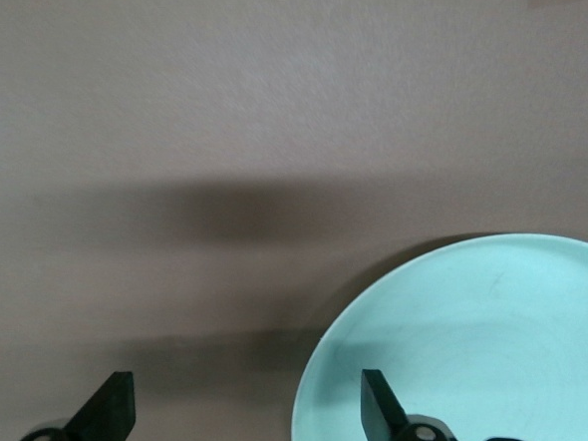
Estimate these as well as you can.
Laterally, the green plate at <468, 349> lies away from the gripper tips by 10 cm right.
